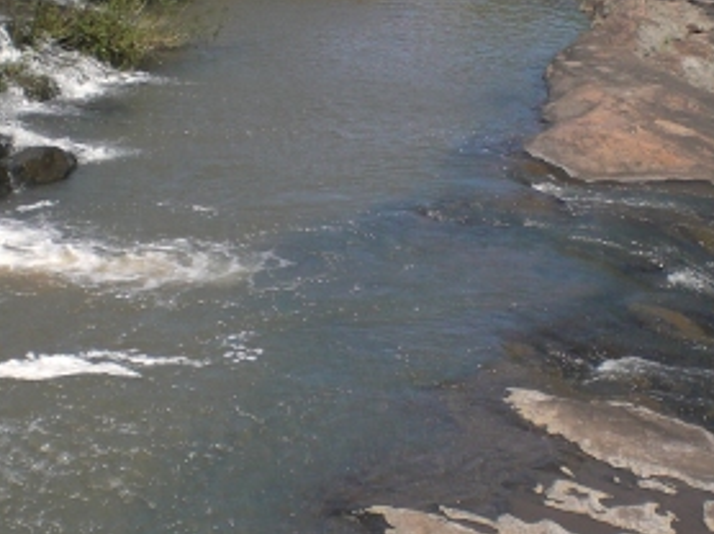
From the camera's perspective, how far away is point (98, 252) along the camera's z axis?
9.17 metres

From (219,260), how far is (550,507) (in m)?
3.68

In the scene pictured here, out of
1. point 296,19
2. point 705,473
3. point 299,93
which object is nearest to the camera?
point 705,473

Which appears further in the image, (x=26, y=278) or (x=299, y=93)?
(x=299, y=93)

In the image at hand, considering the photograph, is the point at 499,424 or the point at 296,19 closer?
the point at 499,424

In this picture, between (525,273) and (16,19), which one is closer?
(525,273)

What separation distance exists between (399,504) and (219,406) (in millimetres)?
1404

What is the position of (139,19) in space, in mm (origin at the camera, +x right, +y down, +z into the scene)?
(-2098, -2391, 14042)

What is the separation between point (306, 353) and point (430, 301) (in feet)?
3.28

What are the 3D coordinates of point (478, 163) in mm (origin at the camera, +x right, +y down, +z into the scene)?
(925, -786, 10977)

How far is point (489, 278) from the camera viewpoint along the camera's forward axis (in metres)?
8.71

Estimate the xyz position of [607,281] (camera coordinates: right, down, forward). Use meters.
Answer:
(1.50, 0.09, 8.67)

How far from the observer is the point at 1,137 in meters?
10.6

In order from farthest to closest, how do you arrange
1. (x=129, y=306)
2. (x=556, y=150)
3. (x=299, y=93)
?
(x=299, y=93) → (x=556, y=150) → (x=129, y=306)

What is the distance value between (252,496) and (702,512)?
6.31 feet

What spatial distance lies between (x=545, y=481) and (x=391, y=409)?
112cm

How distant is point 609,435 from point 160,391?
2.27 meters

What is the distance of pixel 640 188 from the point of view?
10.2 meters

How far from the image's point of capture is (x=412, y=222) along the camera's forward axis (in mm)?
9699

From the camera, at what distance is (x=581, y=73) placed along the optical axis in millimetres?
12332

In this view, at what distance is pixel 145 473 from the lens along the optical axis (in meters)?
6.53

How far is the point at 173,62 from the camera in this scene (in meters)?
13.7

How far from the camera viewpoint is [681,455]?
6.37m
